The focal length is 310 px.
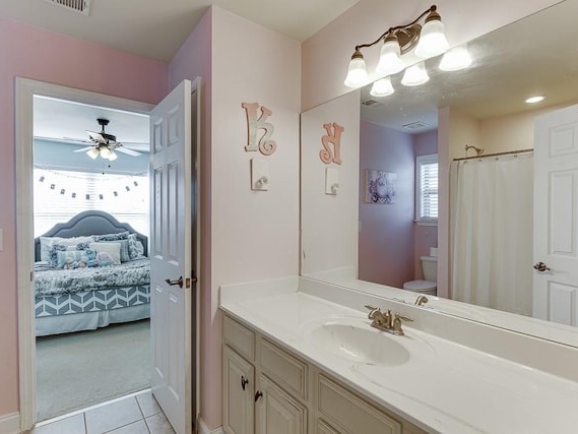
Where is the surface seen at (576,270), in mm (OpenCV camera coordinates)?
(949, 178, 1042)

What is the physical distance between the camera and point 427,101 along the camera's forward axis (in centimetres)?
147

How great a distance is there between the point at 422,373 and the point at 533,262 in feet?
1.96

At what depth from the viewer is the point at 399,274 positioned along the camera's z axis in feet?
5.22

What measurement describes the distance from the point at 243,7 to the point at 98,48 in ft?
3.58

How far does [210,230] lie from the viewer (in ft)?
5.63

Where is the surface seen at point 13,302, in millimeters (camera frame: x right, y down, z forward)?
(-1652, 512, 1877)

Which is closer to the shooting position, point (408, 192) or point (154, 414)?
point (408, 192)

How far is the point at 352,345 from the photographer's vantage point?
4.75 ft

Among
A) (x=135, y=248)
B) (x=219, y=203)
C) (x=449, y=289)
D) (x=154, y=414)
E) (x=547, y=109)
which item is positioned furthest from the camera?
(x=135, y=248)

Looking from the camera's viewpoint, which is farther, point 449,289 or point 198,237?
point 198,237

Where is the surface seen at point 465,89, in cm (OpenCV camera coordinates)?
(75, -54, 134)

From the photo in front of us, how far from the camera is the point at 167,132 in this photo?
6.43 feet

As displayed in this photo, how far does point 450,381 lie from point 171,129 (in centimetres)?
185

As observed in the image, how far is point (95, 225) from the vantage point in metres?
5.04

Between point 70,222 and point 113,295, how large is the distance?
199 centimetres

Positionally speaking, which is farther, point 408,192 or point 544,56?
point 408,192

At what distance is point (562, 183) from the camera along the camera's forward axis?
106cm

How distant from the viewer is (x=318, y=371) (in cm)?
111

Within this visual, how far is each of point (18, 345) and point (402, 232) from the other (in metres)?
2.33

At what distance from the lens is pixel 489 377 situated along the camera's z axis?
97cm

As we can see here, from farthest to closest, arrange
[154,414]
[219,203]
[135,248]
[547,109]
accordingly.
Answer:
[135,248] > [154,414] > [219,203] > [547,109]

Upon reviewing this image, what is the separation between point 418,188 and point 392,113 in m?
0.43
